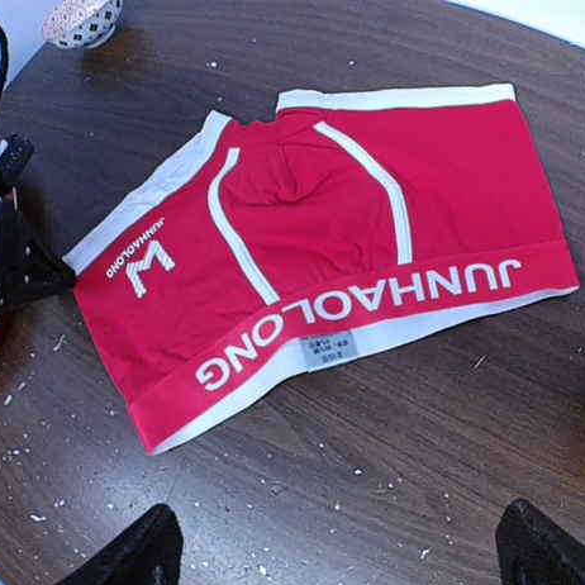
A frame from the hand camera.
The gap between the jaw tips and the grey sewn label is about 177 mm.
Lining up the fingers on the underwear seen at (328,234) means moving them 4 mm to the left and 14 mm up.
Along the tool axis, the underwear sits beyond the tool tip by 220 mm.
